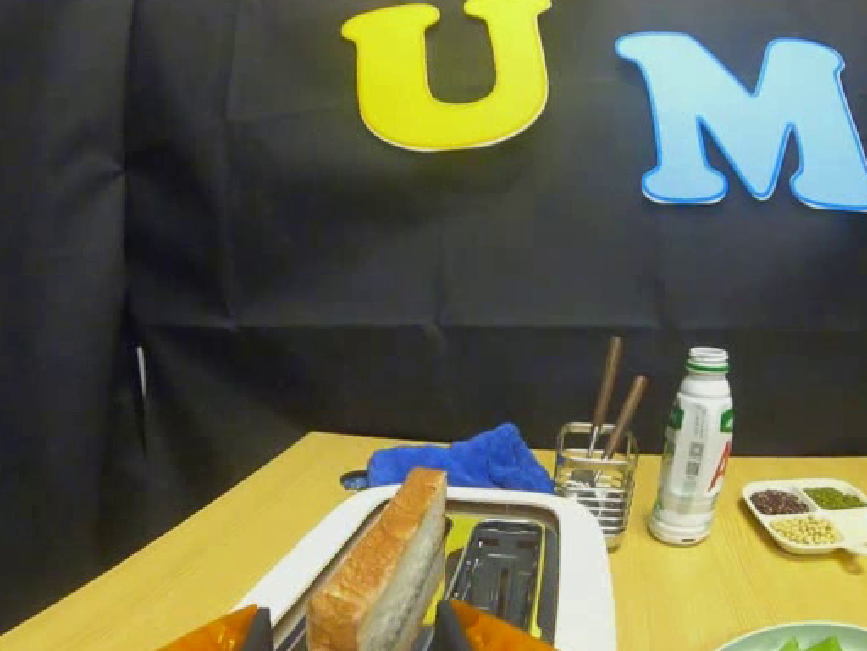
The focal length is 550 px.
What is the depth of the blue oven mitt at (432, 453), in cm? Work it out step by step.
True span ≈ 16.1 cm
Edges: (377, 451), (536, 458)
Span in pixels = sqrt((536 - 377)^2 + (458 - 451)^2) = 159 px
Distance from the camera = focal length * true span / span in pixels = 550 * 16.1 / 159 = 55.7 cm
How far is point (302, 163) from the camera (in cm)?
79.5
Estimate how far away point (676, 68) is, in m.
0.538
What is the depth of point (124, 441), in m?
1.030
